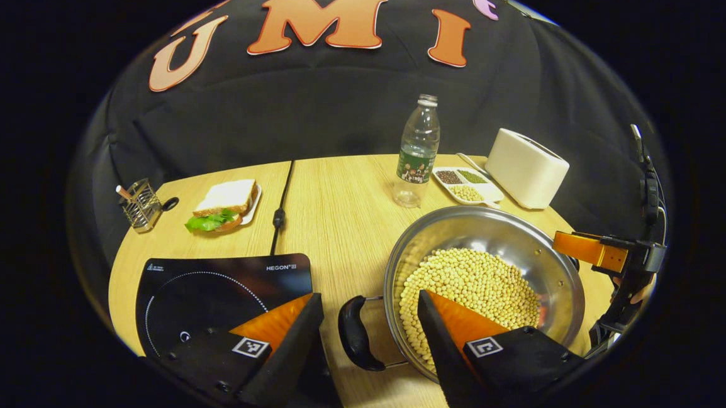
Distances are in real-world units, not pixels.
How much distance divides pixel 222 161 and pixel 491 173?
0.814m

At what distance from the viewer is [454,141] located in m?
0.648

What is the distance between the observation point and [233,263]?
185 mm

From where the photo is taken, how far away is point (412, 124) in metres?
0.280

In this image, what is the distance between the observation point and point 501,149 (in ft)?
1.436

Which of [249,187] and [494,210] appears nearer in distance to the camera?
[494,210]

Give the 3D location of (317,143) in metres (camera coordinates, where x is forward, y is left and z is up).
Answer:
(0.555, 0.133, 0.203)

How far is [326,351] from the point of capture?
0.499 feet

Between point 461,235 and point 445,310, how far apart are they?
17.3cm

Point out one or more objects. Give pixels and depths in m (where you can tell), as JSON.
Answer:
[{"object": "light wood-grain table", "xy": [336, 202], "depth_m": 0.372}, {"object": "pot", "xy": [531, 253], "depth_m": 0.209}, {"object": "plate", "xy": [250, 212], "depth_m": 0.314}, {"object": "induction cooktop", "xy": [205, 290], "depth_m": 0.148}, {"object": "black cord", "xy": [280, 215]}]

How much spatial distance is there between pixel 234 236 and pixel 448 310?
1.051 feet

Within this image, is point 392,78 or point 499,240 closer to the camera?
point 499,240

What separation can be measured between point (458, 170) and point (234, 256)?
545mm

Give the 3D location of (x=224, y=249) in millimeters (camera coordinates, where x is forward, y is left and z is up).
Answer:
(254, 218, -79)

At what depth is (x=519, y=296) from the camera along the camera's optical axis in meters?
0.185

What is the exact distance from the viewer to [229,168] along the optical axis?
0.532 m

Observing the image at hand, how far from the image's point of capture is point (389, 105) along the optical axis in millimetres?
523
